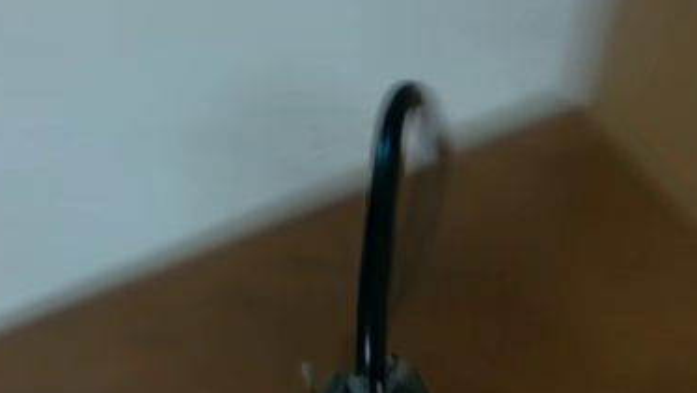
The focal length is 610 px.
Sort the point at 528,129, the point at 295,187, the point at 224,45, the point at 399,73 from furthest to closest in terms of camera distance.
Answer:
the point at 528,129, the point at 295,187, the point at 399,73, the point at 224,45

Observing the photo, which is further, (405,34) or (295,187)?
(295,187)

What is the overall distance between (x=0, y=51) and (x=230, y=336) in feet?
1.054

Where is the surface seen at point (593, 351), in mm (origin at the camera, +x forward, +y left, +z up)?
(549, -226, -142)

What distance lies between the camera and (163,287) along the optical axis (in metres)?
0.645

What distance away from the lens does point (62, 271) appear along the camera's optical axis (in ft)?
1.967

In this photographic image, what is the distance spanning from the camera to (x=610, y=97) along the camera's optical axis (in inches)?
27.73

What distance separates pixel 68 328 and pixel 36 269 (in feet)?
0.259

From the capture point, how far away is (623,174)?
2.230ft

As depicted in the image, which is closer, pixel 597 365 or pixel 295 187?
pixel 597 365

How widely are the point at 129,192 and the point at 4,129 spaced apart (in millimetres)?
124

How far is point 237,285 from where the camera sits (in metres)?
0.637

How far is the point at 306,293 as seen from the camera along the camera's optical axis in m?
0.623

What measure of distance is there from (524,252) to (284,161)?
0.266m

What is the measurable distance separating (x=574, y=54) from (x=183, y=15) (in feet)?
1.477

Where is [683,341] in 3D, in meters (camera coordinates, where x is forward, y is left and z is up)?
(0.544, -0.307, -0.133)

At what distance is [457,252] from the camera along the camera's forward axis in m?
0.636

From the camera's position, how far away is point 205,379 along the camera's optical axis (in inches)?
22.56

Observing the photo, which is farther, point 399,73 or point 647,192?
point 647,192

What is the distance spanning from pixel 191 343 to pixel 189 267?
9.4 cm

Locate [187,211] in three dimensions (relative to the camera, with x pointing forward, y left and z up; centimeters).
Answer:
(61.5, 16.3, -1.5)

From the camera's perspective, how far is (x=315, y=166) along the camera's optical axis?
0.647 meters

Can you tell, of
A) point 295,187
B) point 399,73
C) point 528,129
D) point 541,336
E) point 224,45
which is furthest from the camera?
point 528,129
